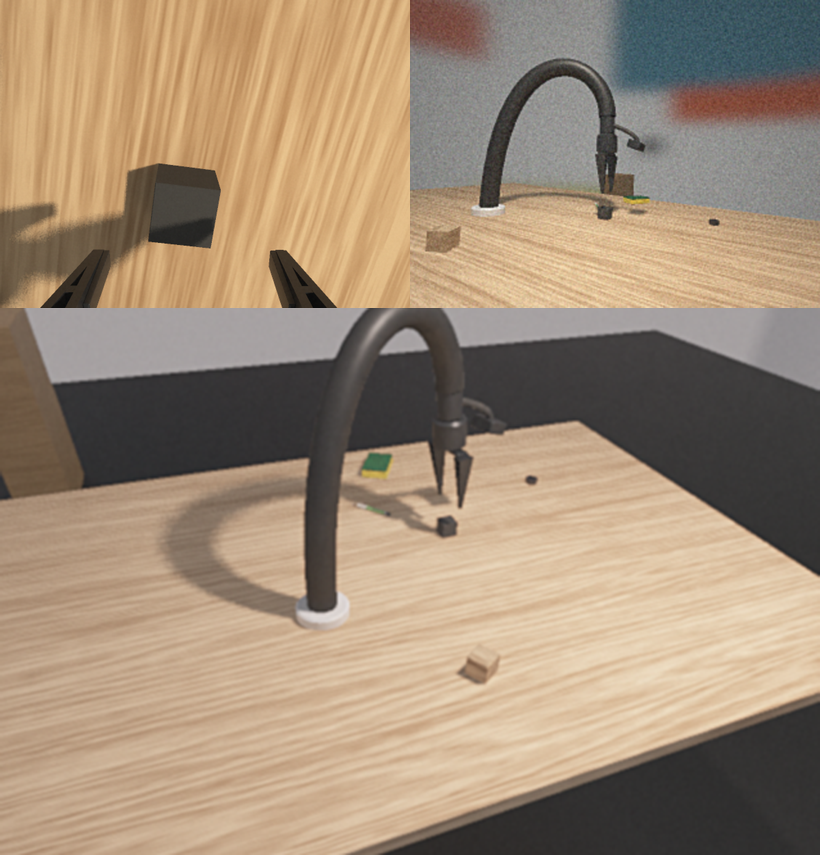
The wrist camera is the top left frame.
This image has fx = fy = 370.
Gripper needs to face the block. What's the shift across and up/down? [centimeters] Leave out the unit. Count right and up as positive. -0.3, 0.1
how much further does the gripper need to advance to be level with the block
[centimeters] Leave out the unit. 4.4
